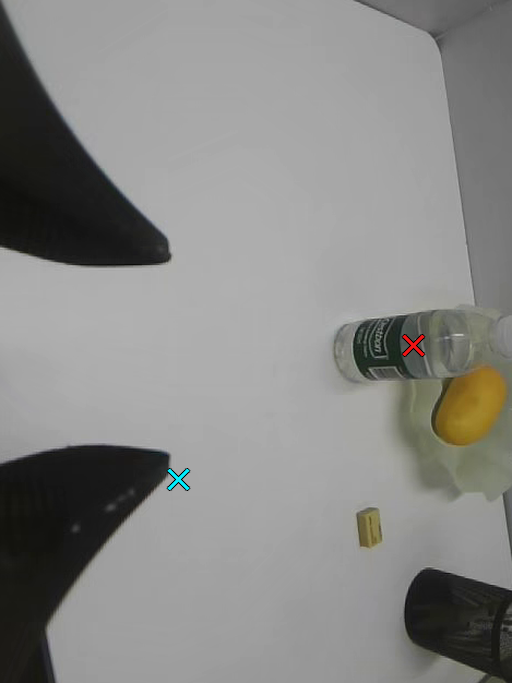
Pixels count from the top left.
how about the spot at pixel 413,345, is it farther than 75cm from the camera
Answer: No
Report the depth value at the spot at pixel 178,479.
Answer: Estimated at 39.4cm.
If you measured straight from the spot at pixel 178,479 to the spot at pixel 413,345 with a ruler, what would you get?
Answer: About 21.8cm apart.
